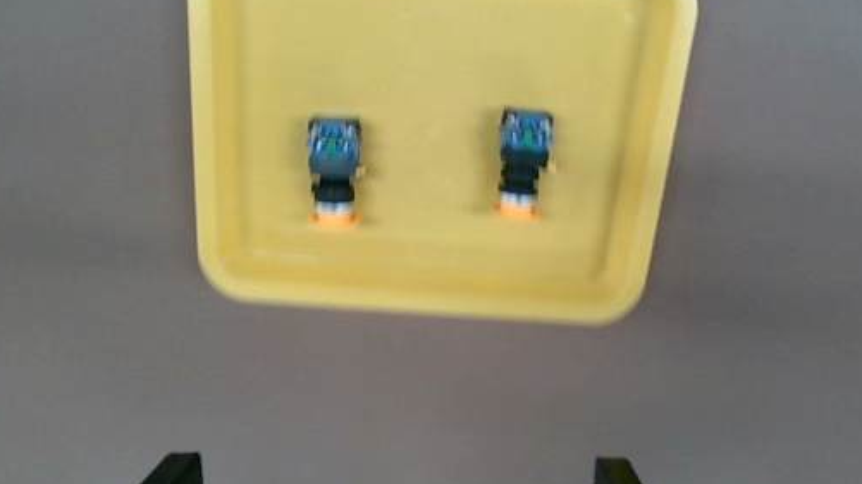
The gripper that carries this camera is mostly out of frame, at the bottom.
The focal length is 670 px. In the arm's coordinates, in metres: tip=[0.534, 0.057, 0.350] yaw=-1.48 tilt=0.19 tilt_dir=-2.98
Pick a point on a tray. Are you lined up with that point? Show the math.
Tray: at (248, 74)
Spot straight below the gripper: (424, 169)
Error right in the picture ≈ -0.124 m
Error up in the picture ≈ 0.071 m
Picture right, in the arm's axes = (cos(yaw), sin(yaw)) = (cos(-1.48), sin(-1.48)) = (0.091, -0.996)
Picture up, in the arm's axes = (-sin(yaw), cos(yaw)) = (0.996, 0.091)
Move = error right * picture right + error up * picture up = -0.124 * (0.091, -0.996) + 0.071 * (0.996, 0.091) = (0.059, 0.130) m
Target = tip + move = (0.534, 0.057) + (0.059, 0.130) = (0.593, 0.187) m
Length of the move = sqrt(0.059^2 + 0.130^2) = 0.143 m
Lined up (within 0.02 m)? 0.143 >= 0.02, so no
